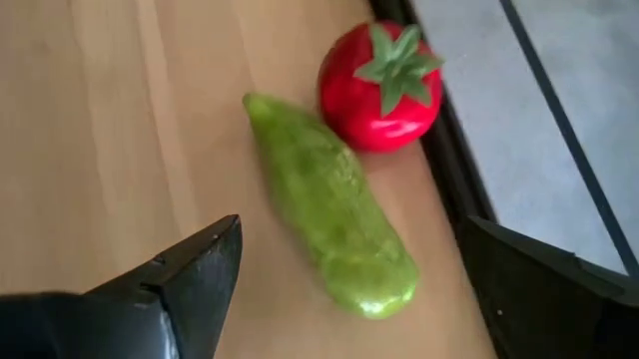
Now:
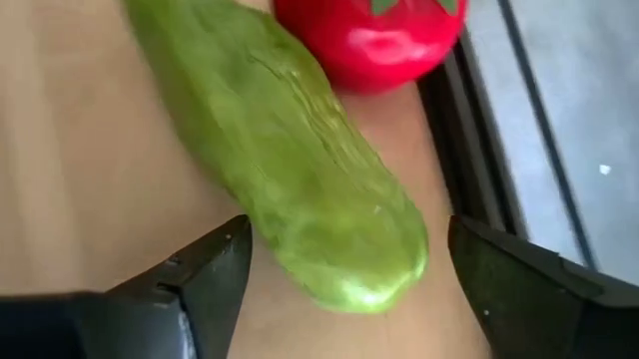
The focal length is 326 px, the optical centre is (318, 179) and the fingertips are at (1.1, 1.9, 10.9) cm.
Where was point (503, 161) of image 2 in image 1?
[481, 184]
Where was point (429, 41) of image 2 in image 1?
[418, 121]
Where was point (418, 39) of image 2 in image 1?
[411, 121]
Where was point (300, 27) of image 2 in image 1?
[340, 119]
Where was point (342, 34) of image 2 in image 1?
[366, 124]
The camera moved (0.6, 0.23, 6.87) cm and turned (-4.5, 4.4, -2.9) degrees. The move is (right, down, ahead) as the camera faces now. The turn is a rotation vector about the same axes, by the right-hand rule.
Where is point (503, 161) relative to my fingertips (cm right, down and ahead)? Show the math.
In image 1: (481, 184)
Lens distortion: small
Without the rotation = (481, 184) rotated by (4.5, -4.4, 2.9) degrees = (451, 166)
Parallax in x = 451 - 503 = -52 px
Pixels from centre = 451 - 318 = 133 px
Depth = (focal length * move right - pixels from centre * move ahead) / parallax = (326 * 0.6 - 133 * 6.87) / (-52) = (195.6 - 913.71) / (-52) = -718.11 / (-52) = 13.8 cm
Right of the camera = (x - centre x) * depth / focal length = (503 - 318) * 13.8 / 326 = 7.8 cm
Down from the camera = (y - centre y) * depth / focal length = (161 - 179) * 13.8 / 326 = -0.8 cm
From the fingertips = (right, down, depth) - fingertips = (7.8, -0.8, 13.8) - (1.1, 1.9, 10.9) = (6.7, -2.7, 2.9) cm
Would the fingertips close on that exact spot? no
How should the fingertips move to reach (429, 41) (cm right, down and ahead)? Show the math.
In image 1: (418, 121)
Lens distortion: small
Without the rotation = (418, 121) rotated by (4.5, -4.4, 2.9) degrees = (396, 100)
Parallax in y = 100 - 41 = 59 px
Pixels from centre = 100 - 179 = -79 px
Depth = (focal length * move down - pixels from centre * move ahead) / parallax = (326 * 0.23 - (-79) * 6.87) / 59 = (74.98 - (-542.73)) / 59 = 617.71 / 59 = 10.5 cm
Right of the camera = (x - centre x) * depth / focal length = (429 - 318) * 10.5 / 326 = 3.6 cm
Down from the camera = (y - centre y) * depth / focal length = (41 - 179) * 10.5 / 326 = -4.4 cm
From the fingertips = (right, down, depth) - fingertips = (3.6, -4.4, 10.5) - (1.1, 1.9, 10.9) = (2.5, -6.3, -0.4) cm
Would the fingertips close on that exact spot? no
